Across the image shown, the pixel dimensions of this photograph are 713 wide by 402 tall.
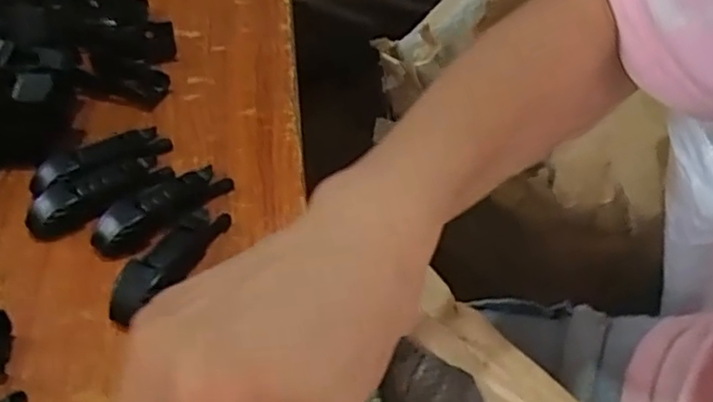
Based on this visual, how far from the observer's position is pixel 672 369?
0.376m

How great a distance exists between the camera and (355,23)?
0.760 meters

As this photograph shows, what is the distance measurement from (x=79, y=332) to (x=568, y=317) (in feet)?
0.976

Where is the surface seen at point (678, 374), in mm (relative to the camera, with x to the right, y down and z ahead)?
(176, 95, 371)

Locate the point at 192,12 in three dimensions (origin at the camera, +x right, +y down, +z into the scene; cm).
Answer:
(-11.7, -13.4, 48.5)

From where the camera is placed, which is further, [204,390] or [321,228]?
[321,228]

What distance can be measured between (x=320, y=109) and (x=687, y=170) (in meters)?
0.478

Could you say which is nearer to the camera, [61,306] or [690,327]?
[61,306]

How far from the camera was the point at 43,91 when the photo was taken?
351 mm

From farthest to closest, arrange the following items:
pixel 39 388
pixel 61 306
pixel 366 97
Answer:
1. pixel 366 97
2. pixel 61 306
3. pixel 39 388

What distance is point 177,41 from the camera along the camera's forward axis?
0.445m

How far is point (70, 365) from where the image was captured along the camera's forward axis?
0.278m

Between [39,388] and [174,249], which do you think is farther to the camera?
[174,249]

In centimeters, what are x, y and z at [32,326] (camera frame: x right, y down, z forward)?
(-13.9, 5.4, 29.2)

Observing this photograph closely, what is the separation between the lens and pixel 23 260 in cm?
31.9

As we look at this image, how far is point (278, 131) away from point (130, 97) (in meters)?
0.092

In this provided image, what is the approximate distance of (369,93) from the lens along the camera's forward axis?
0.850 meters

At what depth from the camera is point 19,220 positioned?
33.5 cm

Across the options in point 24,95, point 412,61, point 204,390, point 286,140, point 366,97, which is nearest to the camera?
point 204,390

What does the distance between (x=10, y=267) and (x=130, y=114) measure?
4.85 inches

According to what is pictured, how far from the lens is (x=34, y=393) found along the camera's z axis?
270 mm

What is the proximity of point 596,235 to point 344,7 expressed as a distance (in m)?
0.367

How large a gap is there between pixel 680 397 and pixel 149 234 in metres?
0.287
